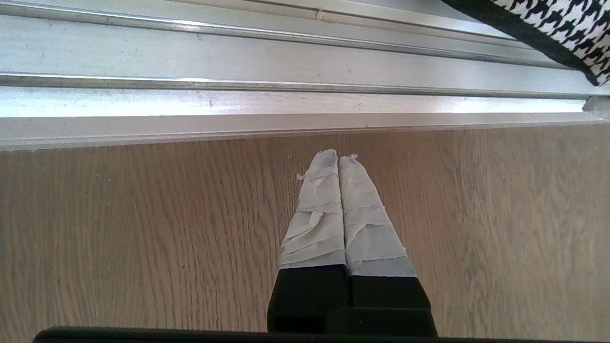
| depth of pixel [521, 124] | 51.0 cm |
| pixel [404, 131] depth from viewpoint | 40.2 cm |
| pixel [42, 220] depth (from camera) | 24.4 cm |
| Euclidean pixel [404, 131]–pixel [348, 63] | 15.3 cm |
